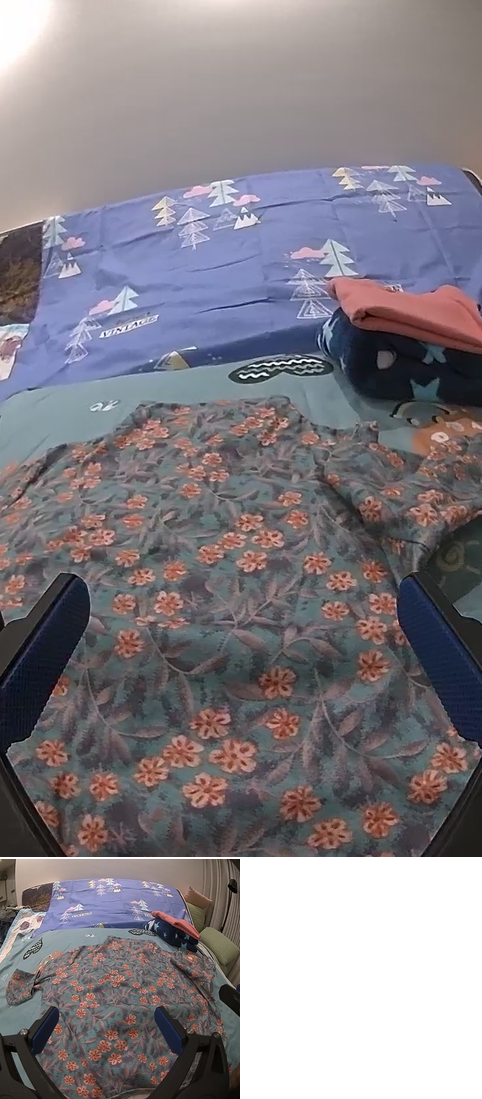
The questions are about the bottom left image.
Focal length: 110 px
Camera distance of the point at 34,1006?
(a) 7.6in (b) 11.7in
a

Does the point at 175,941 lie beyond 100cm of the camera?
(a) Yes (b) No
b

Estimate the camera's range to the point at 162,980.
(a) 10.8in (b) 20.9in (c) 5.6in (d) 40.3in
a

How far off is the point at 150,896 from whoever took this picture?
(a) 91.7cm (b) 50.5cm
a

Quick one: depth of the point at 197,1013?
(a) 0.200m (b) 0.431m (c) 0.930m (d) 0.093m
a

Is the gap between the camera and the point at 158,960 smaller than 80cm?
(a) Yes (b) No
a

